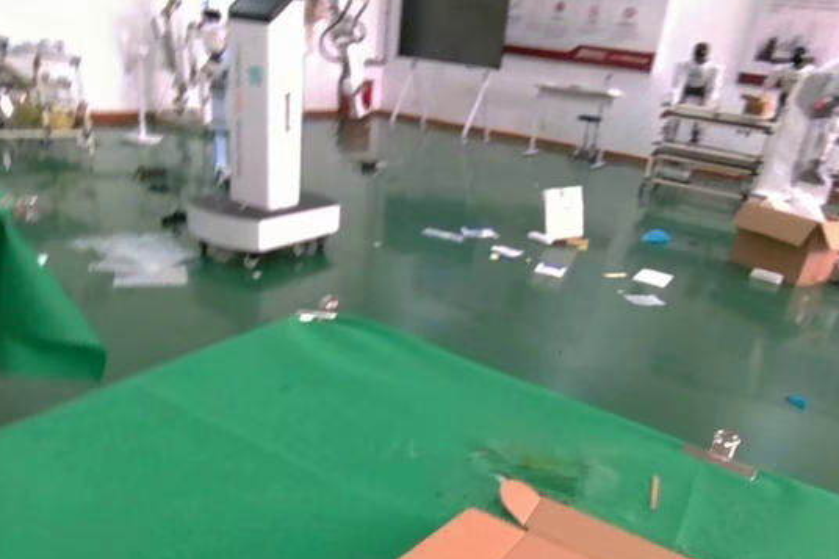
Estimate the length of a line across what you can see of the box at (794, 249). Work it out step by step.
True span ≈ 39.1 cm
Edge pixels: (788, 282), (802, 216)
Apparent span = √((802 − 788)² + (282 − 216)²) = 67 px
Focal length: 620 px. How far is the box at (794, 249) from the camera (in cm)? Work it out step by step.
Depth = focal length × true span ÷ apparent span = 620 × 39.1 ÷ 67 = 361.8 cm
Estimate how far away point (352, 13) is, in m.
2.77
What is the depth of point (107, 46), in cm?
537.2
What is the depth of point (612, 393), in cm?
240.0
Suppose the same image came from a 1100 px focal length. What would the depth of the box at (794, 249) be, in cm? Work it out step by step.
Depth = focal length × true span ÷ apparent span = 1100 × 39.1 ÷ 67 = 641.9 cm
